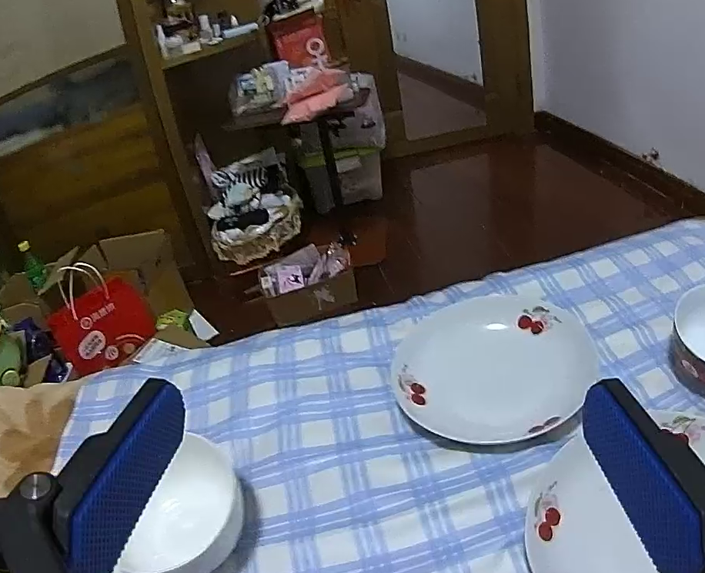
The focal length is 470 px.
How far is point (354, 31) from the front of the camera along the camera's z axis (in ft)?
5.50

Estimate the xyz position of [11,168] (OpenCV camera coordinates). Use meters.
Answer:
(-1.102, -0.346, 1.201)

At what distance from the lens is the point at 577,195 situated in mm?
1569

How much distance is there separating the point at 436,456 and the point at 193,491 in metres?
0.21

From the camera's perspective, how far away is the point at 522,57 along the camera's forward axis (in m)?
1.88

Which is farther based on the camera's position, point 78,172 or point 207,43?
point 78,172

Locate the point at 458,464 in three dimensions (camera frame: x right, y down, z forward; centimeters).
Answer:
(8.0, 14.0, 34.6)

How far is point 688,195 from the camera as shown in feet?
4.19

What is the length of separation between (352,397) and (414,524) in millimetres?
145

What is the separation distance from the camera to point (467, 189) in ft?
5.68

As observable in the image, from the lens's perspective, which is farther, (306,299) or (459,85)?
(459,85)

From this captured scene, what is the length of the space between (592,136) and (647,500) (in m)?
2.01

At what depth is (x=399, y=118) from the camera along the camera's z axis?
76.87 inches

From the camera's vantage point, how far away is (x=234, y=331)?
1249mm

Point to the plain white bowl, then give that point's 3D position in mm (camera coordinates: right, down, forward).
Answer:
(179, 507), at (-153, 195, 366)

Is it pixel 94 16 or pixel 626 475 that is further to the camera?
pixel 94 16

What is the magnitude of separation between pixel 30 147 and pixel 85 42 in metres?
0.40

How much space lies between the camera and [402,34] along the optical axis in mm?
1805
